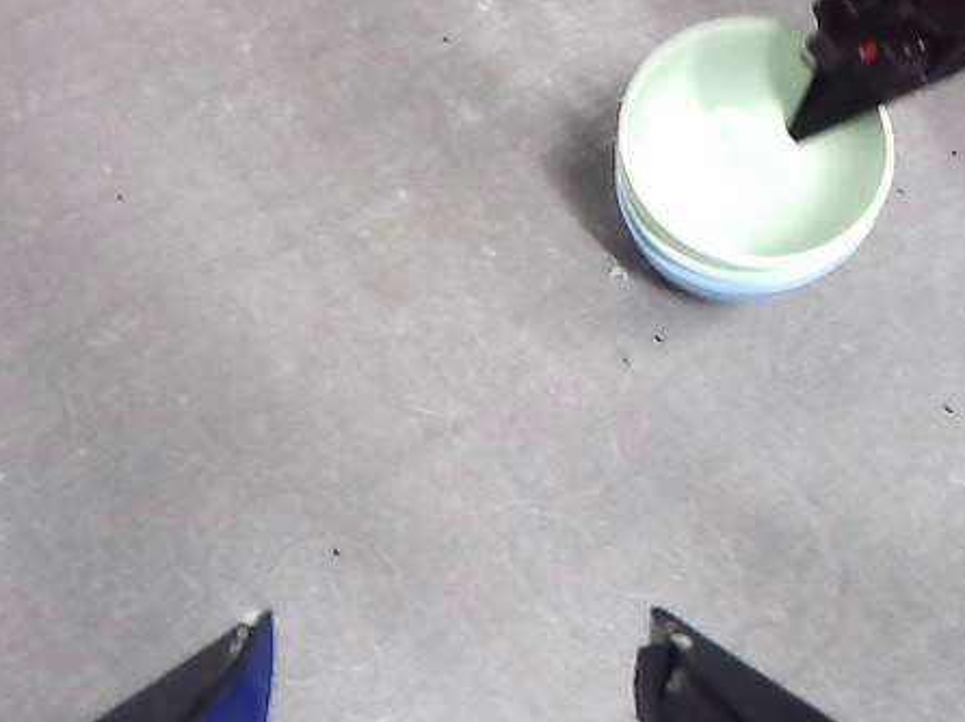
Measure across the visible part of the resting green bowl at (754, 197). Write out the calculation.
True span ≈ 14.2 cm
Edge pixels: (633, 82), (876, 215)
Span in the image = sqrt((876 - 633)^2 + (215 - 82)^2) = 277 px
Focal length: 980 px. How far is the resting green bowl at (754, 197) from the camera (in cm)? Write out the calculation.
Depth = focal length * true span / span in the image = 980 * 14.2 / 277 = 50.2 cm
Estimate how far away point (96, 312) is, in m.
0.521
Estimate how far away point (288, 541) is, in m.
0.481
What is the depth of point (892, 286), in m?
0.578
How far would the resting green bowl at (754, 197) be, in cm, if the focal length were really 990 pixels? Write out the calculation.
Depth = focal length * true span / span in the image = 990 * 14.2 / 277 = 50.8 cm
